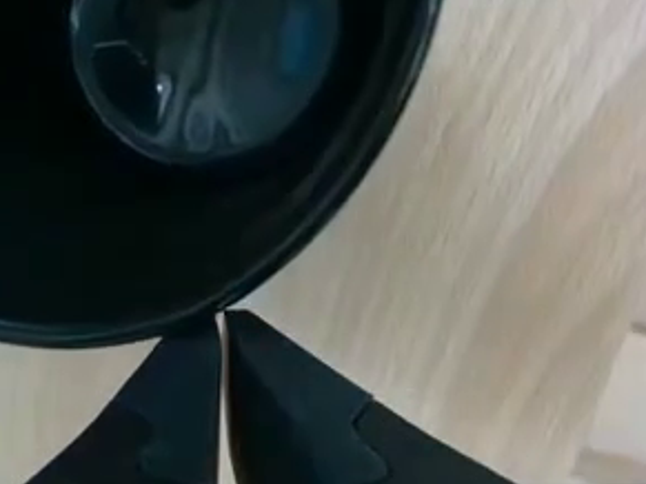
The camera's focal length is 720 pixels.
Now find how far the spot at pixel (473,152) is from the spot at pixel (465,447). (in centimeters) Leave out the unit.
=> 6.8
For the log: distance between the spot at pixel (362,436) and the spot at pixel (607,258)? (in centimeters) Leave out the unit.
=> 11.4
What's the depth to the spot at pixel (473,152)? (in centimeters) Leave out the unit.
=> 17.1
